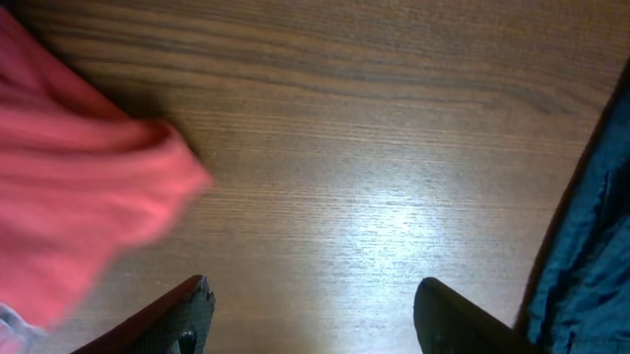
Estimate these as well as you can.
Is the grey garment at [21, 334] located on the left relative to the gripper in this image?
yes
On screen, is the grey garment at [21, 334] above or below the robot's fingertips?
below
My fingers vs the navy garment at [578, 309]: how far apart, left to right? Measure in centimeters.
23.0 cm to the right
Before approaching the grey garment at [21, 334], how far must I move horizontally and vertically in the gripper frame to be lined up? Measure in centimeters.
20.1 cm to the left, 11.9 cm down
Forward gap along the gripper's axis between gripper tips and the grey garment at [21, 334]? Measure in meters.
0.080 m
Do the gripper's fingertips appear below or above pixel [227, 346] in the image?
above
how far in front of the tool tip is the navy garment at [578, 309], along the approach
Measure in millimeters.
132 mm
